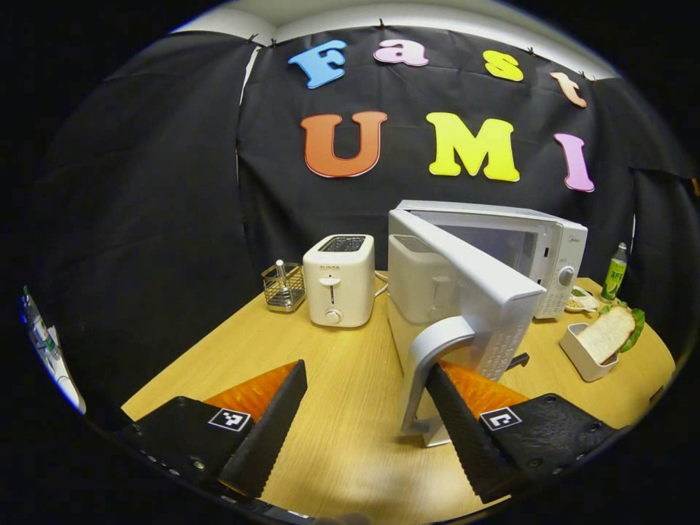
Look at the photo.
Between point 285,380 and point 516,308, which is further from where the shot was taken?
point 285,380
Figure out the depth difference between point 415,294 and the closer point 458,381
roughly 5.3 in
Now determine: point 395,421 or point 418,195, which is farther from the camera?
point 418,195
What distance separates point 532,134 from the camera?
roughly 21.4 in
